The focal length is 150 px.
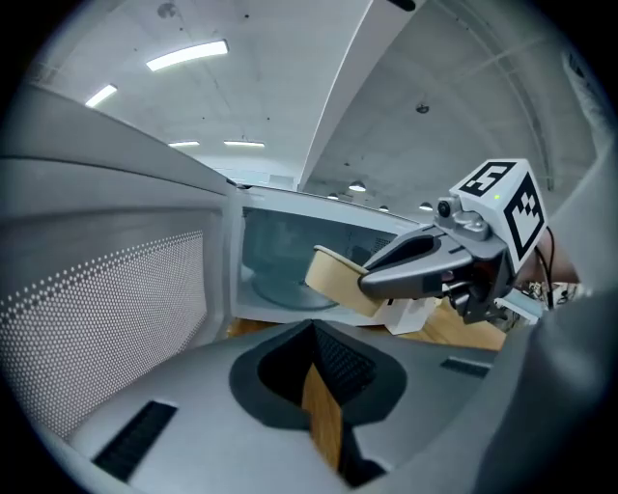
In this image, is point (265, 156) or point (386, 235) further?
point (265, 156)

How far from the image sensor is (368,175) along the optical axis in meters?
5.11

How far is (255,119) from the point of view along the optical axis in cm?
318.6

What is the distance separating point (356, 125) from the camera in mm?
2734

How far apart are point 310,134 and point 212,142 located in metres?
3.49

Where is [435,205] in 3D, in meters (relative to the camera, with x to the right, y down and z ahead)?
(5.165, -1.702, 4.717)

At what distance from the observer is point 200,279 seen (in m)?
0.14

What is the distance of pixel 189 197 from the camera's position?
0.09m

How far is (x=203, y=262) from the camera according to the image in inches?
5.51

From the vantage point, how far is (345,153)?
407.5 cm

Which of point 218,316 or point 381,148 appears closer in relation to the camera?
point 218,316

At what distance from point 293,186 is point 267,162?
124.6 cm

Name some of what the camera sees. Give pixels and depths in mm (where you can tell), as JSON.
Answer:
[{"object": "container", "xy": [338, 280], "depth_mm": 147}, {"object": "door", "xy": [97, 290]}, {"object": "glass turntable", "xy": [275, 290]}]

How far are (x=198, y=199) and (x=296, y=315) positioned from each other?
0.779ft

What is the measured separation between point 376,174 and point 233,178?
5.25 meters

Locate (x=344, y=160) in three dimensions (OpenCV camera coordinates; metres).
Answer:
(1.231, -2.964, 4.502)

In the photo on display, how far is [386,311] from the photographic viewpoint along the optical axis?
27.7 centimetres

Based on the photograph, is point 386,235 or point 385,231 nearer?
point 385,231
